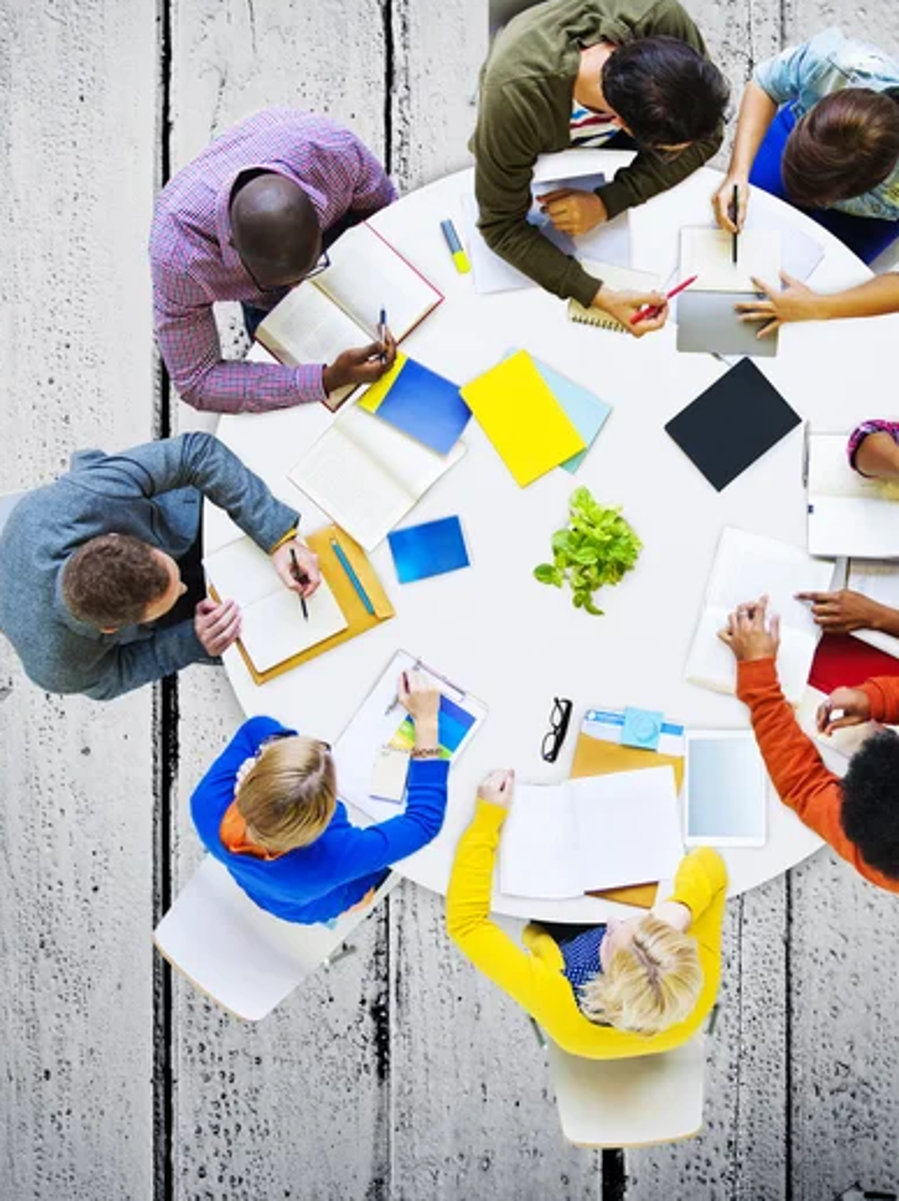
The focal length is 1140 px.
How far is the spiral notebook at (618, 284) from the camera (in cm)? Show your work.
Opposite edges: (582, 265), (661, 285)
Real size across the view ≈ 14.8 cm
Size in the image = √((661 - 582)² + (285 - 265)²) = 81 px
Depth = focal length × real size / size in the image = 1140 × 14.8 / 81 = 208.3 cm
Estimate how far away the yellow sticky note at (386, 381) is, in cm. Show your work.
Opposite edges: (403, 353), (364, 409)
Real size across the view ≈ 12.3 cm
Size in the image = √((403 - 364)² + (409 - 353)²) = 68 px
Depth = focal length × real size / size in the image = 1140 × 12.3 / 68 = 206.2 cm
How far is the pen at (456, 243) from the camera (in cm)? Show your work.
Opposite edges: (445, 219), (465, 275)
Real size across the view ≈ 10.8 cm
Size in the image = √((465 - 445)² + (275 - 219)²) = 59 px
Depth = focal length × real size / size in the image = 1140 × 10.8 / 59 = 208.7 cm
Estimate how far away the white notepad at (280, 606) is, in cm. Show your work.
Opposite edges: (240, 538), (301, 654)
Real size across the view ≈ 23.4 cm
Size in the image = √((301 - 240)² + (654 - 538)²) = 131 px
Depth = focal length × real size / size in the image = 1140 × 23.4 / 131 = 203.6 cm
